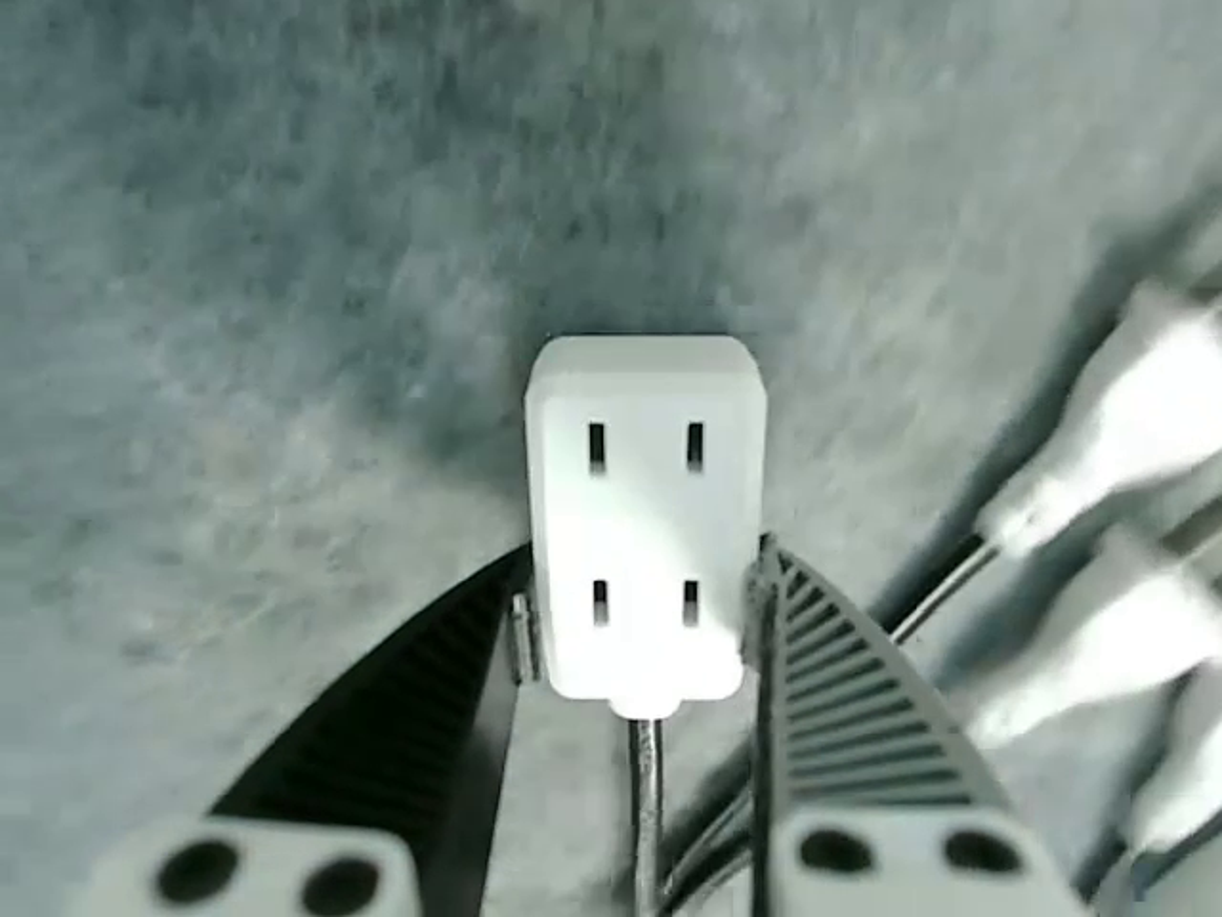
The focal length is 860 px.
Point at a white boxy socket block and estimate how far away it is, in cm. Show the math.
Location: (642, 425)
Endpoints: (533, 527), (758, 527)
Apparent span = 758 - 533 = 225 px
Physical span: about 3.3 cm
Depth = focal length * physical span / apparent span = 860 * 3.3 / 225 = 12.6 cm
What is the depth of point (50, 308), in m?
0.142
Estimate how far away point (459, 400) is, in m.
0.145
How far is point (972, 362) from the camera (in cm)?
14.3
